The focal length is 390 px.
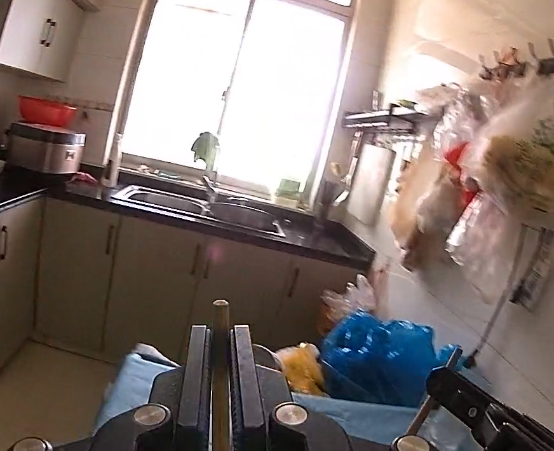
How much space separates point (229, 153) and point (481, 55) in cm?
144.5

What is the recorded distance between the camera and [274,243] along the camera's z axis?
160.8 centimetres

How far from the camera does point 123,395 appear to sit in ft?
1.786

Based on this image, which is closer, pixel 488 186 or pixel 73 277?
pixel 488 186

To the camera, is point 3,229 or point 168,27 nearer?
point 3,229

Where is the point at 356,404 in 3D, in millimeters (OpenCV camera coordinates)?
(171, 361, 729)

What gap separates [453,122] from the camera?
96.4 cm

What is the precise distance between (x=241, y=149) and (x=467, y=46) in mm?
1336

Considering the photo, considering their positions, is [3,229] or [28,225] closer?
[3,229]

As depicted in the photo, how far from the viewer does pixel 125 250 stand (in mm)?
1533

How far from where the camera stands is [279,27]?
2.035 m

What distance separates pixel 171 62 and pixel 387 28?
49.21 inches

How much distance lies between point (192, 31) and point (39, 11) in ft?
2.968

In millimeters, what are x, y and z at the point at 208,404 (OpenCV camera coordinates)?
(-15, 42, 84)

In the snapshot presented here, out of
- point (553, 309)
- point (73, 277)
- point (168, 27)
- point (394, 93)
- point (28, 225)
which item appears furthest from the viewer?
point (168, 27)

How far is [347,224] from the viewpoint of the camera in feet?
6.715

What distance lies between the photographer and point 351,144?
1.980m

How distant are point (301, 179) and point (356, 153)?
1.254 feet

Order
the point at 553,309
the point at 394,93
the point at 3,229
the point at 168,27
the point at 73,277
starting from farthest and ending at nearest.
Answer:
the point at 168,27, the point at 394,93, the point at 73,277, the point at 3,229, the point at 553,309

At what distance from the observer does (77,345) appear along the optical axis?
1.610 metres

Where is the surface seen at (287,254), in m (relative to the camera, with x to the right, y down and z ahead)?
(0.044, 0.121, 1.623)

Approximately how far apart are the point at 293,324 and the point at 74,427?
3.334ft

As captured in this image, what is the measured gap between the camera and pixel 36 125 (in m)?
1.379
